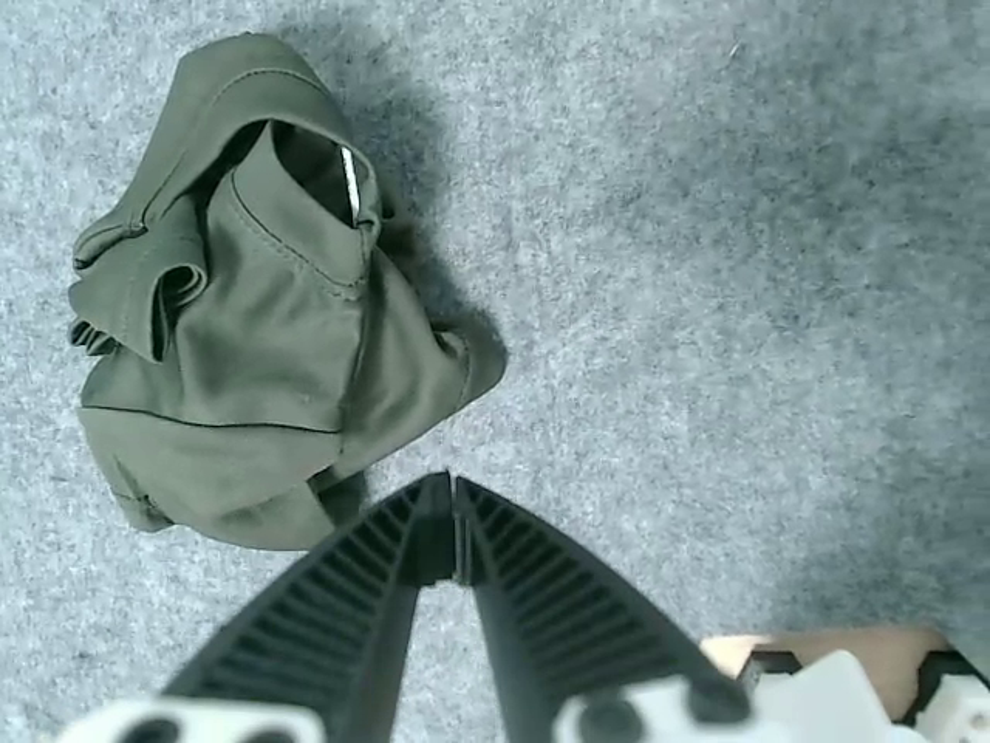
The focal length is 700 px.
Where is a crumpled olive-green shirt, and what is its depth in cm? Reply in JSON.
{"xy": [256, 318], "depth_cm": 22.2}
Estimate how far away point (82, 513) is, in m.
0.308
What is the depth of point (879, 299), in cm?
22.1
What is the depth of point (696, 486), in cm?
24.0
